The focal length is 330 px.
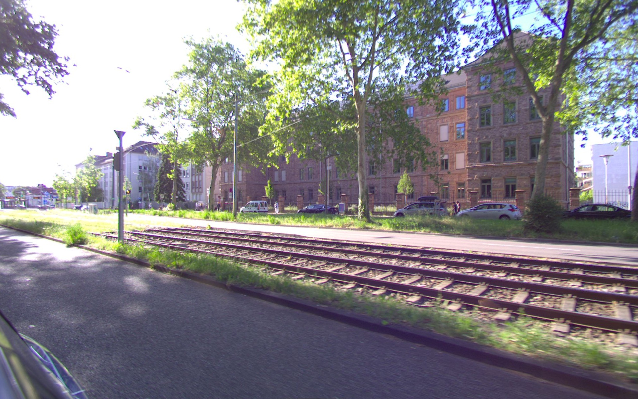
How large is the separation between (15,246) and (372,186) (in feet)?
145

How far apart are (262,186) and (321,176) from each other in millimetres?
14259

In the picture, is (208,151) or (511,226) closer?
(511,226)

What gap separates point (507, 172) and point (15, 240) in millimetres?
39057

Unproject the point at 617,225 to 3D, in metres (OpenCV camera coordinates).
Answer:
(14.88, 1.28, 16.26)

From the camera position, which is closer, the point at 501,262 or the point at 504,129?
the point at 501,262

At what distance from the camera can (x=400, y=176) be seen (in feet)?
158

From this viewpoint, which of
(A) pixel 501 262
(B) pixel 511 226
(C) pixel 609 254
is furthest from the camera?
(B) pixel 511 226

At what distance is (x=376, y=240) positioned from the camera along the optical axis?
1418cm

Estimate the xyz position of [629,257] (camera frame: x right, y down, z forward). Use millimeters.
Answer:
(8602, 1557, 9046)

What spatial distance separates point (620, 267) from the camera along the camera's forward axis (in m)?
7.27

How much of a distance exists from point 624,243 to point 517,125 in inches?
972

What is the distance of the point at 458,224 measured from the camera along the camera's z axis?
1831 centimetres

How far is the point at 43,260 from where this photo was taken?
9.07 metres

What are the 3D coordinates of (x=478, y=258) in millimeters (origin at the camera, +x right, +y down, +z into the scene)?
(4490, 1591, 9088)

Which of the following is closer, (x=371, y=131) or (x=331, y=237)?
(x=331, y=237)

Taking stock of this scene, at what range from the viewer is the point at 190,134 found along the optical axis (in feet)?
174

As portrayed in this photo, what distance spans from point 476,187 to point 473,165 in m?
2.35

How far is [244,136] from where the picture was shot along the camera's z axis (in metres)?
37.7

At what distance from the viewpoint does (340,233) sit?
1884 cm

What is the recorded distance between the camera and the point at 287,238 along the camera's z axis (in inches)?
551

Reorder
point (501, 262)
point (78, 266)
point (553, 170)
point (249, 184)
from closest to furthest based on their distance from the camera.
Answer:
point (78, 266) → point (501, 262) → point (553, 170) → point (249, 184)

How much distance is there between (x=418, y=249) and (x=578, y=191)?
24.6 meters
